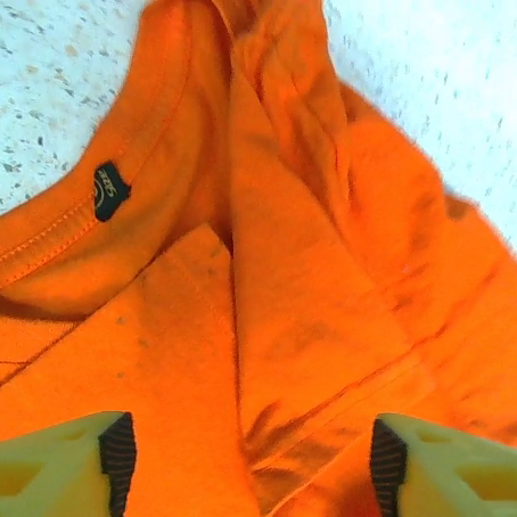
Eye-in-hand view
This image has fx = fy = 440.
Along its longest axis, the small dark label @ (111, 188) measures 2.0 cm.
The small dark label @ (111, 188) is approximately 1.3 cm in width.
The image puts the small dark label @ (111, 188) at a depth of 16.8 cm.
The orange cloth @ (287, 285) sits 17.7 cm from the camera.
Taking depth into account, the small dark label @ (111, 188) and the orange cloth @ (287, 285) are 7.8 cm apart.
